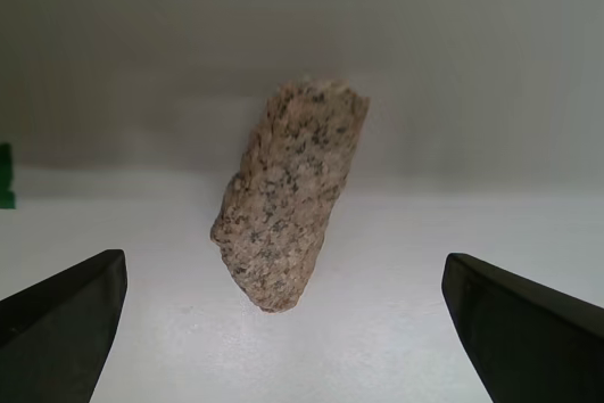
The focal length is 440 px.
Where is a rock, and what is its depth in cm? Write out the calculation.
Pixel: (269, 228)
Edges: (246, 292), (324, 82)
Span in the image = √((324 − 246)² + (292 − 82)²) = 224 px
Real span ≈ 5.7 cm
Depth = focal length × real span ÷ span in the image = 440 × 5.7 ÷ 224 = 11.2 cm
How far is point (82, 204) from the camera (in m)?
0.144
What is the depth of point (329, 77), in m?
0.130
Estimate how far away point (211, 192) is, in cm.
14.0
